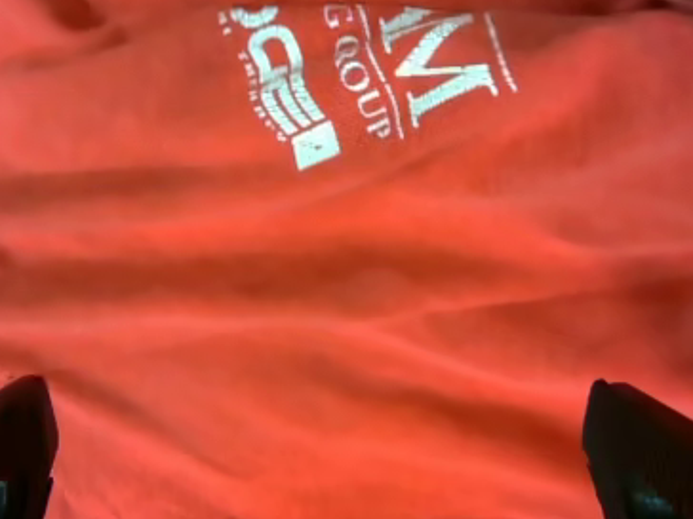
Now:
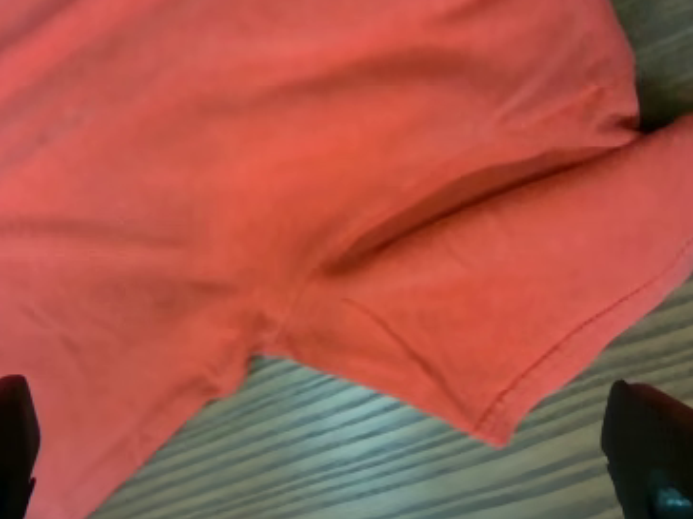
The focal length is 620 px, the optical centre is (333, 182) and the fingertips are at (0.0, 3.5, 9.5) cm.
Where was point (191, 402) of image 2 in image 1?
out of view
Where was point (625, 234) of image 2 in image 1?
out of view
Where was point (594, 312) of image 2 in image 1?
out of view
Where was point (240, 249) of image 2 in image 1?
[297, 512]
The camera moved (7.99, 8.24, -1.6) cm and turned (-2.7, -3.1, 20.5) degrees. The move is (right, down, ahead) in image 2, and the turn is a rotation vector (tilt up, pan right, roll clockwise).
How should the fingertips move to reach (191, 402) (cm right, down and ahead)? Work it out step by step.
Same point in image 1: out of view, so can't triangulate
Estimated depth ≈ 29.3 cm
Right of the camera = (x − centre x) × depth / focal length = (191 − 333) × 29.3 / 620 = -6.7 cm
Down from the camera = (y − centre y) × depth / focal length = (402 − 182) × 29.3 / 620 = 10.4 cm
From the fingertips = (right, down, depth) − fingertips = (-6.7, 10.4, 29.3) − (0.0, 3.5, 9.5) = (-6.7, 6.9, 19.8) cm
Between the fingers? no
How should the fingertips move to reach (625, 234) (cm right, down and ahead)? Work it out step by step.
Same point in image 1: out of view, so can't triangulate
Estimated depth ≈ 20.9 cm
Right of the camera = (x − centre x) × depth / focal length = (625 − 333) × 20.9 / 620 = 9.8 cm
Down from the camera = (y − centre y) × depth / focal length = (234 − 182) × 20.9 / 620 = 1.8 cm
From the fingertips = (right, down, depth) − fingertips = (9.8, 1.8, 20.9) − (0.0, 3.5, 9.5) = (9.8, -1.7, 11.4) cm
Between the fingers? no
